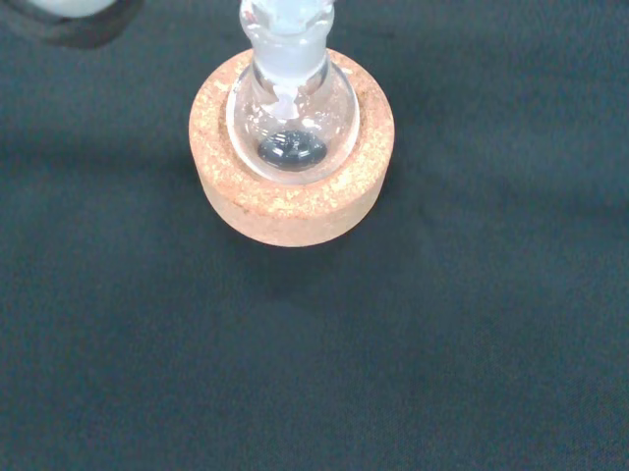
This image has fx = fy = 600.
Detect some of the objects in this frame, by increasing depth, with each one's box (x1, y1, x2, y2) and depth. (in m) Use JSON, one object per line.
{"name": "clear glass flask", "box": [226, 0, 360, 184], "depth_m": 0.209}
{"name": "cork ring stand", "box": [189, 50, 394, 247], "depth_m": 0.216}

